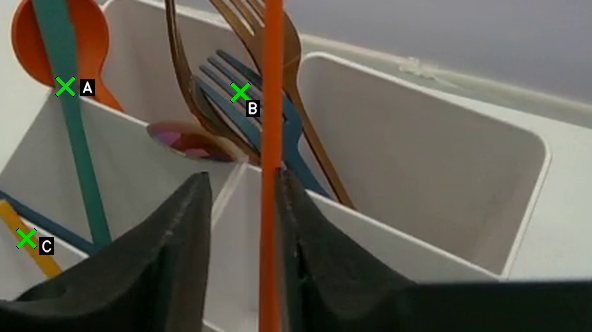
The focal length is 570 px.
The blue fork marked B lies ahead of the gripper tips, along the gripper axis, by 0.058m.
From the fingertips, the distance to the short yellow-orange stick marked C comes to 0.111m.
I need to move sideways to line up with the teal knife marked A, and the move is 0.076m left.
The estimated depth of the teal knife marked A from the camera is 0.236m.
